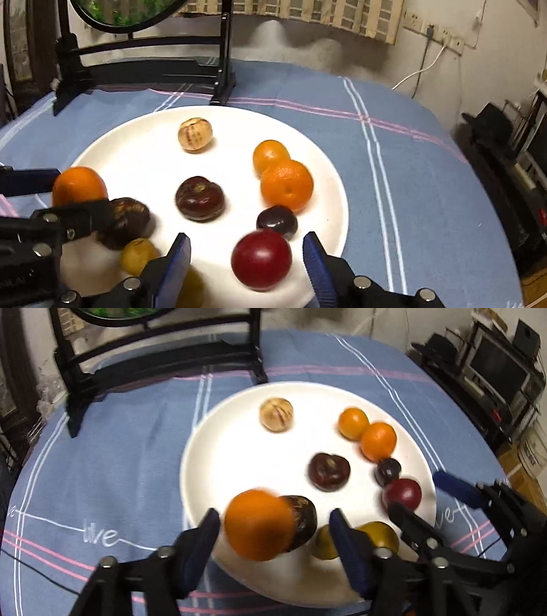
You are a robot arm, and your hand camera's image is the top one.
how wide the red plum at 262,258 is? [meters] 0.039 meters.
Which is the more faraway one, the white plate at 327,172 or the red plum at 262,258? The white plate.
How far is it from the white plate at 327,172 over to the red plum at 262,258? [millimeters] 113 millimeters.
